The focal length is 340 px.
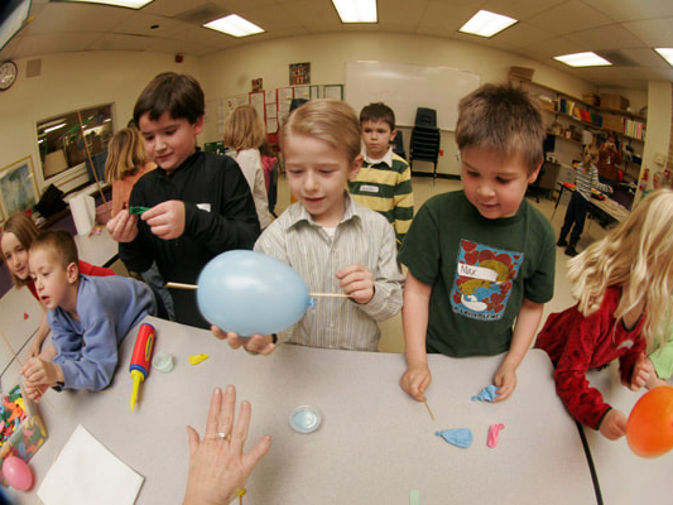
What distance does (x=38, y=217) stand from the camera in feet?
2.59

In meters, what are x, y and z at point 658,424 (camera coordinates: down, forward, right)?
(0.31, 0.59, 0.59)

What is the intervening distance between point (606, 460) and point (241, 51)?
144 centimetres

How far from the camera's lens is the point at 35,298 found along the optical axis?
0.86 m

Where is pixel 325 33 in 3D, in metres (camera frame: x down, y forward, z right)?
(-0.56, 0.87, -0.03)

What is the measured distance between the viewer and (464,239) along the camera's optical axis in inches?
37.3

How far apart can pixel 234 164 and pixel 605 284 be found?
1.16 metres

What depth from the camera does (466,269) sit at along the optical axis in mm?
961

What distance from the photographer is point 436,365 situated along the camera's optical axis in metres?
1.06

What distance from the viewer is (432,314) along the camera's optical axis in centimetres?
111

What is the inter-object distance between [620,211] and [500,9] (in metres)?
0.52

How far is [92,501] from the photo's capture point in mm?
790

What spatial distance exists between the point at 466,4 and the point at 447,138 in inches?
12.2

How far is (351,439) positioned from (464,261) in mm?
566

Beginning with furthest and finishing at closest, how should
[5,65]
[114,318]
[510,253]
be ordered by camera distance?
[114,318] → [510,253] → [5,65]

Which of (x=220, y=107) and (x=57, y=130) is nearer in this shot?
(x=57, y=130)

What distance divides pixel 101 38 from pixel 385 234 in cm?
85

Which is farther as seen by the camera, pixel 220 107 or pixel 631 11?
pixel 220 107

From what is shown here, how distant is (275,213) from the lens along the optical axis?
158cm

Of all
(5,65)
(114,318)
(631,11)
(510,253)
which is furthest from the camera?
(114,318)

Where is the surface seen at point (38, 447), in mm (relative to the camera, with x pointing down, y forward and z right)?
(470, 855, -715)

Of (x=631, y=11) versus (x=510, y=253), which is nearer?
(x=631, y=11)

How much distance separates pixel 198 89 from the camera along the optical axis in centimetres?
102
